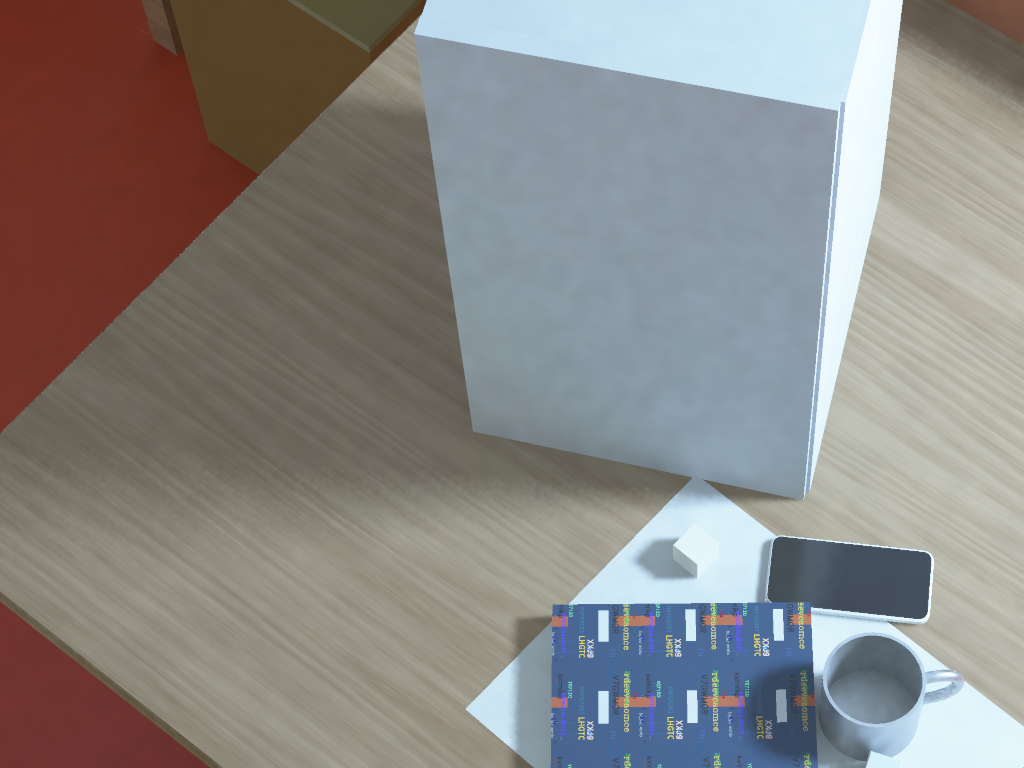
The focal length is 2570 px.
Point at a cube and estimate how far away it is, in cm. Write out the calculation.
Location: (696, 550)
Endpoints: (681, 537), (710, 564)
Size in pixels = √((710 - 681)² + (564 - 537)²) = 40 px
Actual size ≈ 3.6 cm
Depth = focal length × actual size / size in pixels = 2570 × 3.6 / 40 = 231.3 cm
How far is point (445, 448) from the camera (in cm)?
238.9
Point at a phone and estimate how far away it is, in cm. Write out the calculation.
Location: (851, 579)
Endpoints: (767, 571), (931, 588)
Size in pixels = √((931 - 767)² + (588 - 571)²) = 165 px
Actual size ≈ 14.6 cm
Depth = focal length × actual size / size in pixels = 2570 × 14.6 / 165 = 227.4 cm
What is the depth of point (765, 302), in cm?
206.3
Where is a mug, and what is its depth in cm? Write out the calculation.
Location: (876, 695)
Endpoints: (829, 741), (914, 651)
Size in pixels = √((914 - 829)² + (741 - 651)²) = 124 px
Actual size ≈ 10.8 cm
Depth = focal length × actual size / size in pixels = 2570 × 10.8 / 124 = 223.8 cm
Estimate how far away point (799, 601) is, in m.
2.282
